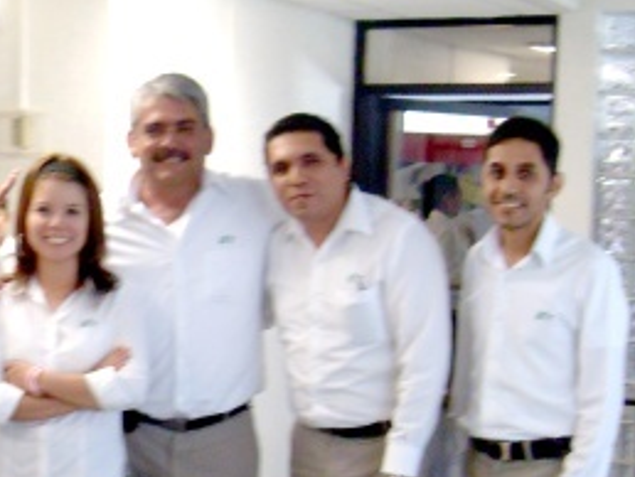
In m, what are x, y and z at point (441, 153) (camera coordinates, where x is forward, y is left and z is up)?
(7.85, -0.64, 0.43)

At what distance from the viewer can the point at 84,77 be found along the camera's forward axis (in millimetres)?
5832

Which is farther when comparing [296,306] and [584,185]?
[584,185]

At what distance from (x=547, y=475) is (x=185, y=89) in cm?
121

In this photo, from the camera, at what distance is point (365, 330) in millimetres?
3393

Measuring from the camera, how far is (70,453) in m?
3.16

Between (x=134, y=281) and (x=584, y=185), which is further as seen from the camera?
(x=584, y=185)

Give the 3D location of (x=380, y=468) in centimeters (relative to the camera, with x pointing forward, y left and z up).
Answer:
(337, -14, -52)

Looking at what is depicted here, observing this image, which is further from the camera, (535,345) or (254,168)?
(254,168)

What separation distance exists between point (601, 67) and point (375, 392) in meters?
4.14

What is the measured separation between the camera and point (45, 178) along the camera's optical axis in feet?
10.7

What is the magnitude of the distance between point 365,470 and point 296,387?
0.26 metres

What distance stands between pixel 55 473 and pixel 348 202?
0.92 meters

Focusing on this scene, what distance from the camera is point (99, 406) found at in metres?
3.16

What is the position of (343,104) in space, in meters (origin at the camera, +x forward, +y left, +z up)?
(7.59, -0.13, 0.67)

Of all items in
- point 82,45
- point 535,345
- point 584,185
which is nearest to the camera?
point 535,345

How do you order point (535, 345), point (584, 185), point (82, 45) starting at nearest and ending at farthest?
point (535, 345), point (82, 45), point (584, 185)

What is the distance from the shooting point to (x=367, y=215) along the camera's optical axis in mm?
3463

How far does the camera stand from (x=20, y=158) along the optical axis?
5921mm

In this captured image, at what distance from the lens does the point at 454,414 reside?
3459 millimetres

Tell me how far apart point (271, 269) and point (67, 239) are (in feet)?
1.88

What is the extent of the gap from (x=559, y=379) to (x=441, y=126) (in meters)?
4.64

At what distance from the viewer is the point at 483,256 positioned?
3.41m
